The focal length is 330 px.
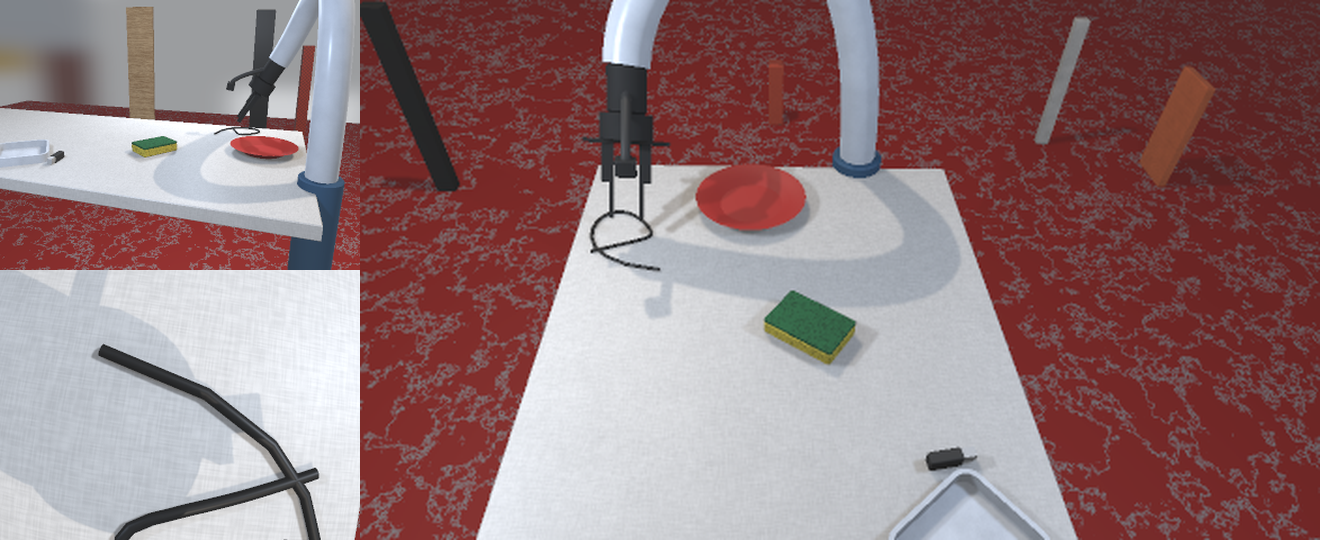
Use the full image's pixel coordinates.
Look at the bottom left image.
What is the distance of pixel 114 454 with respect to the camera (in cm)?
13.9

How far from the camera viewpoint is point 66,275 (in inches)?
5.82

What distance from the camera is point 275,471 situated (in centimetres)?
14.3

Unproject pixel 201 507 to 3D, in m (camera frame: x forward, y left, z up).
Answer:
(0.133, -0.009, -0.043)

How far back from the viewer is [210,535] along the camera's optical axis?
13.8 centimetres

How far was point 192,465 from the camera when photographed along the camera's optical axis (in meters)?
0.14

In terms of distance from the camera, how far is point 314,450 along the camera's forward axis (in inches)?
5.72

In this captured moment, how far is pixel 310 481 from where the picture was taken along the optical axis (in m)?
0.14

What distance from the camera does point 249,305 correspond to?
152 mm

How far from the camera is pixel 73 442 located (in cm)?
13.9
